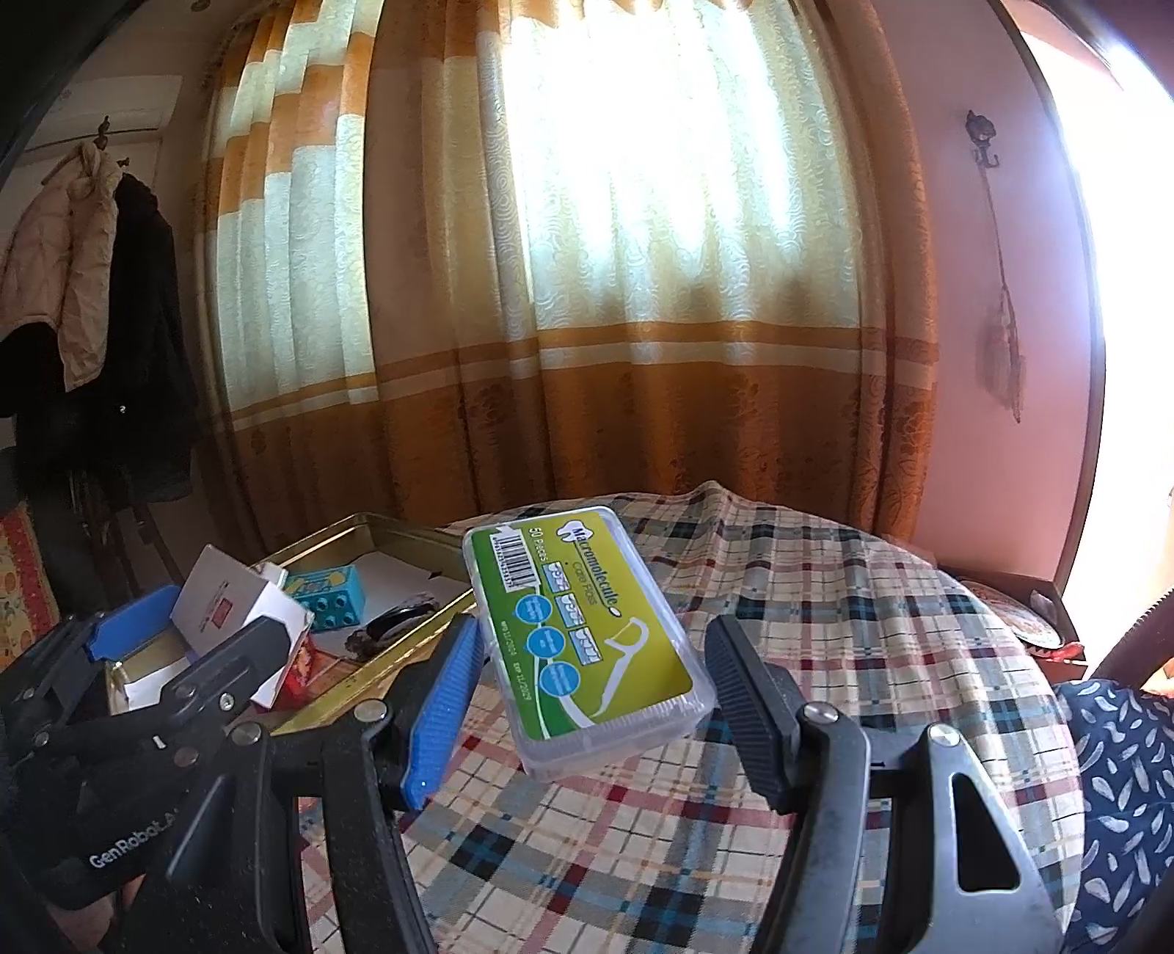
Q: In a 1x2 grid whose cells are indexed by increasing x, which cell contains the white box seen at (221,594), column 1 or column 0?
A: column 0
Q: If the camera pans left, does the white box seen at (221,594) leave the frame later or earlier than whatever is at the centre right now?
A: later
